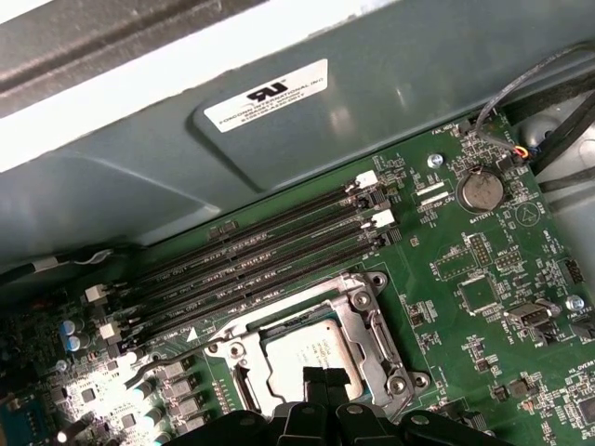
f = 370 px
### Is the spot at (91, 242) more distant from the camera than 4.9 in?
Yes

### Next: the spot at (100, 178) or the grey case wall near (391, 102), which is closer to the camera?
The spot at (100, 178)

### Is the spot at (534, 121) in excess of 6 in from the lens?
Yes

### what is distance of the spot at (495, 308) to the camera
7.4 in

